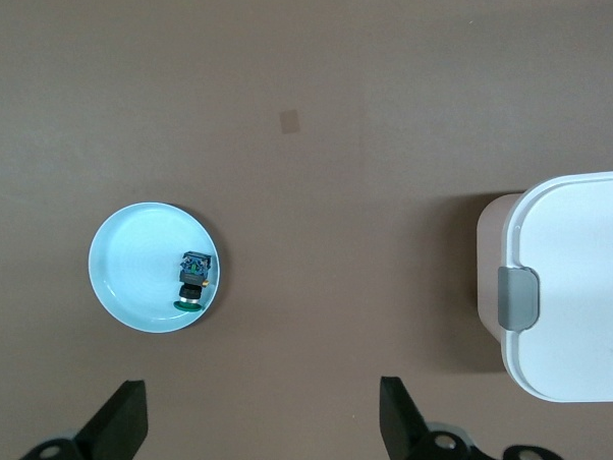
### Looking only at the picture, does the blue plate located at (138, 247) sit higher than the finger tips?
Yes.

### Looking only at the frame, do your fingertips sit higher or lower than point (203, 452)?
Higher.

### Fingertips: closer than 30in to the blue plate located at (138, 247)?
Yes.

